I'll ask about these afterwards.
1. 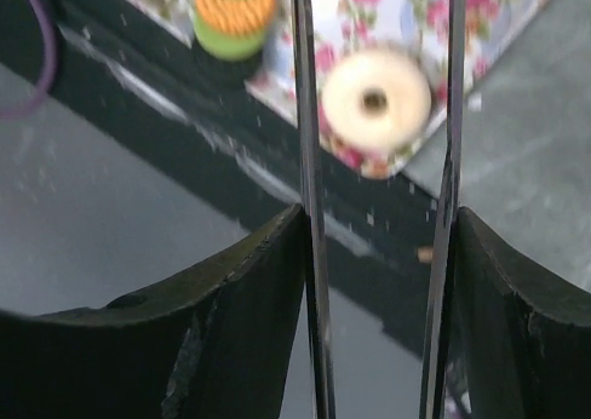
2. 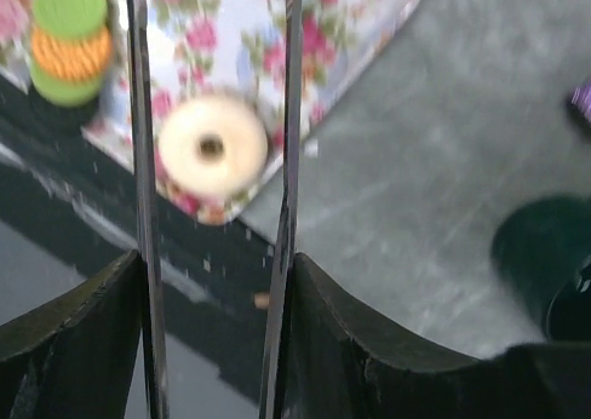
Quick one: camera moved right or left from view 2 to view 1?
Left.
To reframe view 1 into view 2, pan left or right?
Right.
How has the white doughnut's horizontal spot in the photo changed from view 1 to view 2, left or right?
Left.
